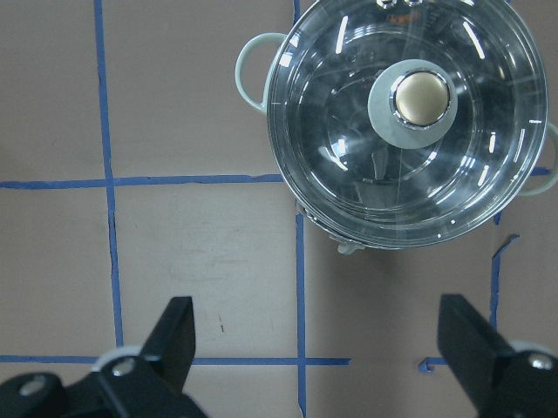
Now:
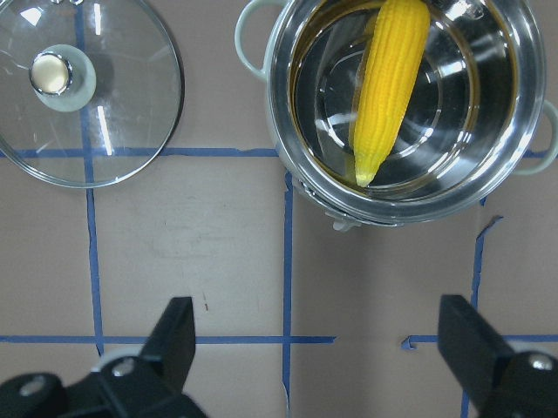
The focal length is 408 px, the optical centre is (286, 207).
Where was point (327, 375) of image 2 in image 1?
[342, 398]
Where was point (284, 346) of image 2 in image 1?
[299, 367]
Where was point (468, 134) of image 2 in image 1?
[472, 157]
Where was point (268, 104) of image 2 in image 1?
[268, 135]
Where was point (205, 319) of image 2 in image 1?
[220, 340]
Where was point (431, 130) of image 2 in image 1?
[434, 153]
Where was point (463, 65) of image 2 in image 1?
[464, 87]
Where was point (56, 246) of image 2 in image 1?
[81, 271]
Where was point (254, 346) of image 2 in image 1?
[269, 367]
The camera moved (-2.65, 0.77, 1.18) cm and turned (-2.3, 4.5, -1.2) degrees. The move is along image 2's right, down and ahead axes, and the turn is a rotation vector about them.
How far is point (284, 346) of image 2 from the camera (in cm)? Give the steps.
In image 1: (299, 367)
Lens distortion: small
Corrected for the turn = (299, 367) rotated by (2.3, -4.5, 1.2) degrees = (264, 348)
Parallax in x = 264 - 284 = -20 px
Pixels from centre = 264 - 286 = -22 px
Depth = (focal length * move right - pixels from centre * move ahead) / parallax = (408 * (-2.65) - (-22) * 1.18) / (-20) = (-1081.2 - (-25.96)) / (-20) = -1055.24 / (-20) = 52.8 cm
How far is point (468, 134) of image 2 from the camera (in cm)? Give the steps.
In image 1: (472, 157)
Lens distortion: small
Corrected for the turn = (472, 157) rotated by (2.3, -4.5, 1.2) degrees = (437, 146)
Parallax in x = 437 - 468 = -31 px
Pixels from centre = 437 - 286 = 151 px
Depth = (focal length * move right - pixels from centre * move ahead) / parallax = (408 * (-2.65) - 151 * 1.18) / (-31) = (-1081.2 - 178.18) / (-31) = -1259.38 / (-31) = 40.6 cm
